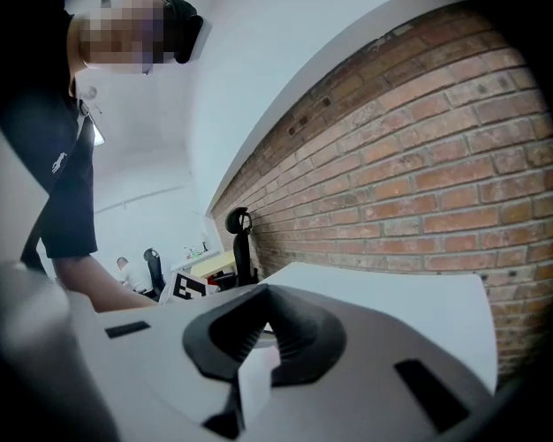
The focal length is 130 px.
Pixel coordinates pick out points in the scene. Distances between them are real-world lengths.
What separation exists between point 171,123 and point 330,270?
3013mm

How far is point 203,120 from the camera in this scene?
0.970 meters

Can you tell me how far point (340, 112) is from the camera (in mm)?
339

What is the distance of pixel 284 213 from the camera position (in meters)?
0.708

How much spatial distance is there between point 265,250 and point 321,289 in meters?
0.618

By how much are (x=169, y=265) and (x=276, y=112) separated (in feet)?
8.471

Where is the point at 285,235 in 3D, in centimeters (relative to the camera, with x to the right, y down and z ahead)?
(5.3, 8.5, 75.5)

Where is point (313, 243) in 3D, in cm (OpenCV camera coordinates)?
(17.0, 10.3, 60.6)

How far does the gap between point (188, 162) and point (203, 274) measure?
7.667 feet

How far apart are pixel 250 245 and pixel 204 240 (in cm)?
151.3

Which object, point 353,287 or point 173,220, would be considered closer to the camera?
point 353,287

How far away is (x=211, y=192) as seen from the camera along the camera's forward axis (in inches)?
51.39

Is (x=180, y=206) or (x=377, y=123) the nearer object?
(x=377, y=123)

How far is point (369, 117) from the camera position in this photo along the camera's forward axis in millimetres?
283

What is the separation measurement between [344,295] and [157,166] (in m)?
3.211

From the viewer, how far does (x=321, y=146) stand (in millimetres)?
436

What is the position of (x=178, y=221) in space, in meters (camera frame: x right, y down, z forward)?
(-1.748, 0.014, 2.062)

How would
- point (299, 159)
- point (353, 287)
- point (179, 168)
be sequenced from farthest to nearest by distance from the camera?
1. point (179, 168)
2. point (299, 159)
3. point (353, 287)

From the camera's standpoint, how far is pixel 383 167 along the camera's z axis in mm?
305

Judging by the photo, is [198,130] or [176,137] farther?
[176,137]

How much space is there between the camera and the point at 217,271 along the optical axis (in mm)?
1113

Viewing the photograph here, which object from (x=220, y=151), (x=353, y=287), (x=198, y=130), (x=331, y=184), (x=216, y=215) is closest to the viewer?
(x=353, y=287)

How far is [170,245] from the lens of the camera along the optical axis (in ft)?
6.286
